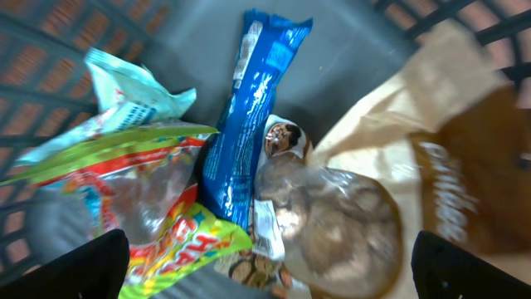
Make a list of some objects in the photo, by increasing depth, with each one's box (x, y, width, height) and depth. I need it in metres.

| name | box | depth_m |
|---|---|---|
| colorful candy bag | [16, 48, 180, 118] | 0.186 |
| colorful candy bag | [202, 10, 111, 219] | 0.200 |
| colorful candy bag | [119, 185, 133, 113] | 0.202 |
| dark plastic basket | [0, 0, 531, 298] | 0.237 |

